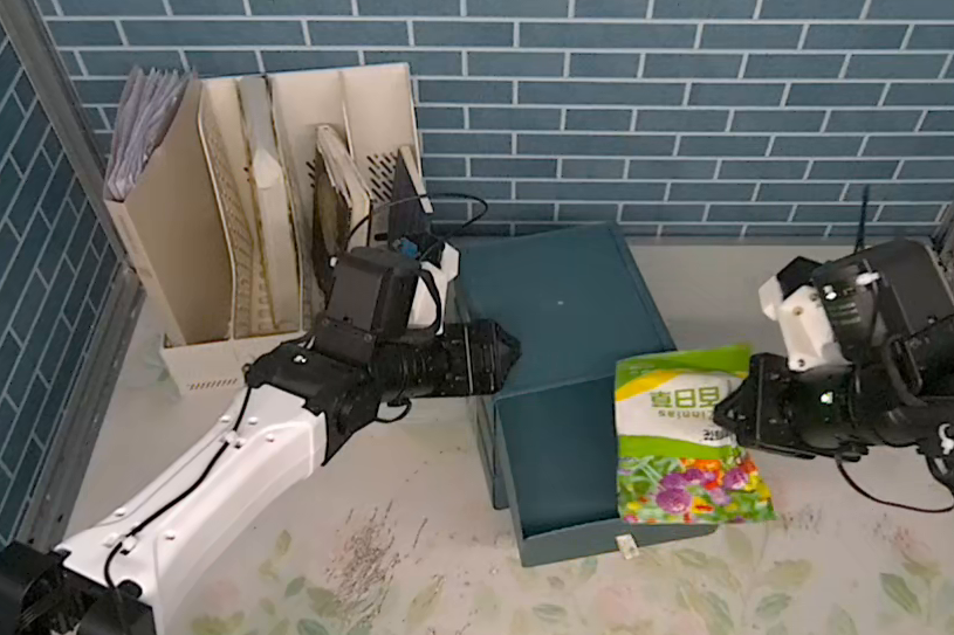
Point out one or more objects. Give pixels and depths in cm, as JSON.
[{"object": "purple folder stack", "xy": [149, 104], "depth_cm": 95.1}, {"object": "dark striped notebook", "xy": [388, 173], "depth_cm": 117.5}, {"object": "beige patterned book", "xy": [342, 192], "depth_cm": 98.6}]
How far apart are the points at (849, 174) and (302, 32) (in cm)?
74.6
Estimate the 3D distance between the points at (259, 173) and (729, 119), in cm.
59.7
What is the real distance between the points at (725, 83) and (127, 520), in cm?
86.8
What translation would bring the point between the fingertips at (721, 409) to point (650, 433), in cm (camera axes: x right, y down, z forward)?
-5.9, 2.0, 0.3
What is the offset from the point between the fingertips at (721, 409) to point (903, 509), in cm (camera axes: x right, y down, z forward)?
8.4, 5.0, -14.4
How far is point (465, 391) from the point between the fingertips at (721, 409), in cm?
21.6
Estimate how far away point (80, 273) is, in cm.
114.9
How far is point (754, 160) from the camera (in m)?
1.163
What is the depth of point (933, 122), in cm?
112.1
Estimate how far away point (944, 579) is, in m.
0.928
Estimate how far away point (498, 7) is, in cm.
100.2
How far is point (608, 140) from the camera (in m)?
1.132
